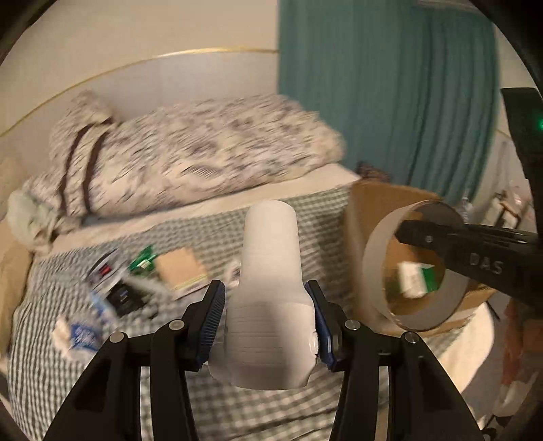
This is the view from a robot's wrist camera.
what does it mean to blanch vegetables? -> boil them briefly, then cool them in ice water
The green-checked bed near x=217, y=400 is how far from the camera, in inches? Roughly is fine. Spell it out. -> Eight inches
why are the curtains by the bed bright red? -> they aren't red, they're teal
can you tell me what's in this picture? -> a black gripper holds a smooth white object over a bed with a checked sheet and scattered small items, with an open cardboard box and another black device on the right.
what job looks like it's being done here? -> it looks like small items on the bed are being picked up and put in the box.
